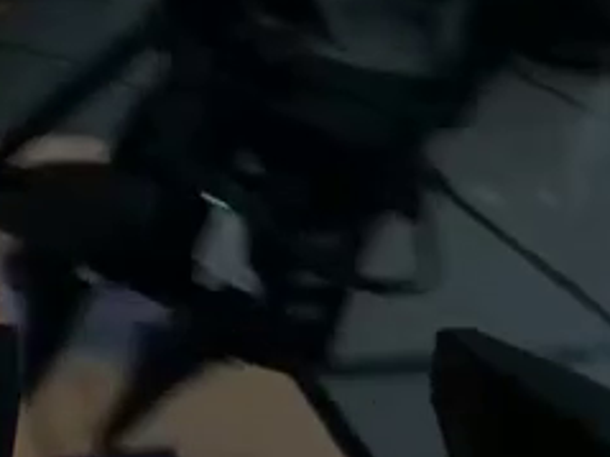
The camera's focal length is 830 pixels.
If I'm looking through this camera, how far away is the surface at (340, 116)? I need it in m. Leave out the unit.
0.375

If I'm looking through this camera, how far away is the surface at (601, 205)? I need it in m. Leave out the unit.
3.485

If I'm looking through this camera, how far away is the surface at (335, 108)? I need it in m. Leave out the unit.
0.375

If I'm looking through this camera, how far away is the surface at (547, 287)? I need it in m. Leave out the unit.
2.765

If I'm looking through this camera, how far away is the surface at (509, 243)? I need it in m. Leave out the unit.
3.000

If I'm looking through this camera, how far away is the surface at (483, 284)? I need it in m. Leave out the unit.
2.675

